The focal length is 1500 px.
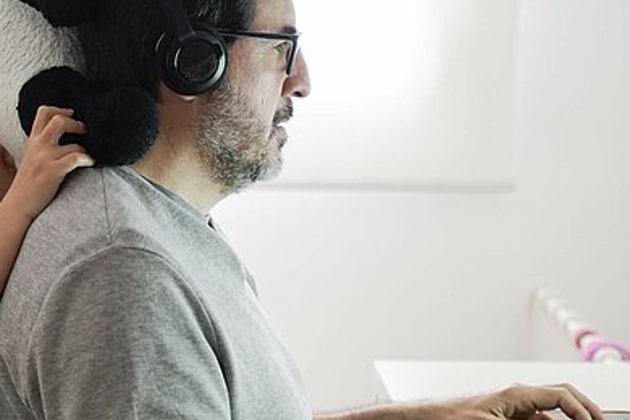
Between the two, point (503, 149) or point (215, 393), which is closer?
point (215, 393)

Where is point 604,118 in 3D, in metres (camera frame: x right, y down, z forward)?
(0.60, -0.19, 3.18)

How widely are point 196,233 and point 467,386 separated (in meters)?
0.62

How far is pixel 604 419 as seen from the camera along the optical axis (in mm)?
1685

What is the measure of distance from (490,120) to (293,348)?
0.64m

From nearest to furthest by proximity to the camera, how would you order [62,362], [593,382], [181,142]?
1. [62,362]
2. [181,142]
3. [593,382]

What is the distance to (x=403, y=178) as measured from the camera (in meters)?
3.12

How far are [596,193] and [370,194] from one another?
47cm

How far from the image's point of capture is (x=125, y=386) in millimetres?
1236

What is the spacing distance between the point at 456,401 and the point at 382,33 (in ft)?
4.93

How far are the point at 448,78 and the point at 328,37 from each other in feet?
0.85

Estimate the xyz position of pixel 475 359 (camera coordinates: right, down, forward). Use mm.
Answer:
(347, 324, 3290)

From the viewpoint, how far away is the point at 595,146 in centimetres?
320

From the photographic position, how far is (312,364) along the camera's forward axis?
3.26 m

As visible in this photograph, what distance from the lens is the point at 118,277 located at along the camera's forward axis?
4.18 feet

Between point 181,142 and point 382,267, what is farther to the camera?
point 382,267

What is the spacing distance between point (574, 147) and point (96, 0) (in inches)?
75.6

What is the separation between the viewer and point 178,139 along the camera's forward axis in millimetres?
1486

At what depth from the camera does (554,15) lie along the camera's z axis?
3.15 meters

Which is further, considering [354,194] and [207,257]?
[354,194]

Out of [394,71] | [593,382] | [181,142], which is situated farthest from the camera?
[394,71]

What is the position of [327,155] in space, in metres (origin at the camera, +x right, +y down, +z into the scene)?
(0.02, -0.11, 3.10)

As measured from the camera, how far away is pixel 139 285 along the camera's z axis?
1278mm
